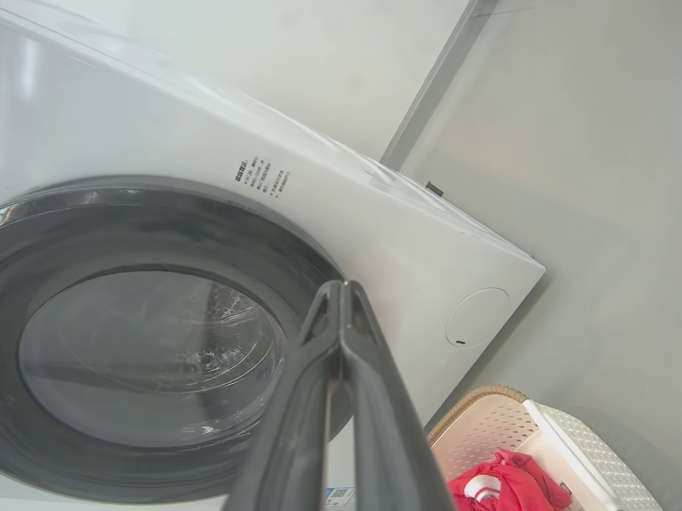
Prompt: Which one is deeper in the image, the point at (30,228) or the point at (526,253)?
Response: The point at (526,253)

Prompt: Which one is deeper in the image, the point at (570,159) or the point at (41,147)?
Response: The point at (570,159)

Prompt: Of the two, the point at (666,334) and the point at (467,380), which is closest to the camera?
Response: The point at (666,334)

Prompt: what is distance of the point at (67,255) to the camera
Response: Around 337 mm

